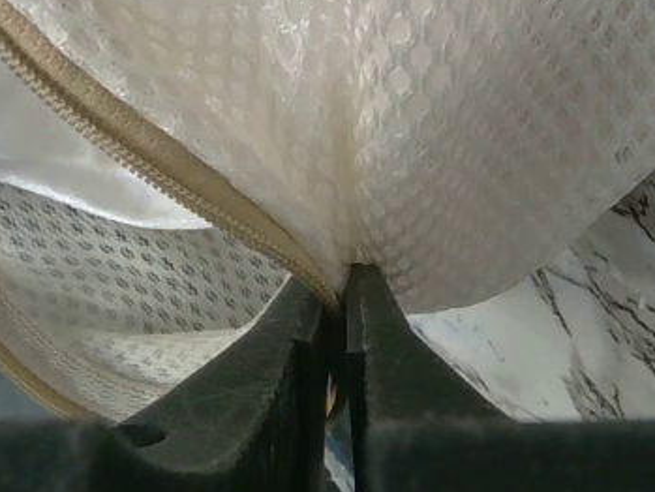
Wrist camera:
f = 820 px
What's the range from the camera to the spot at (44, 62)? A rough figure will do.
10 cm.

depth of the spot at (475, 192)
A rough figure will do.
13 cm.

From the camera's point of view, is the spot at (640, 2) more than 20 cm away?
No.

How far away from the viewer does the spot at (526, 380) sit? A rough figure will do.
20 cm.

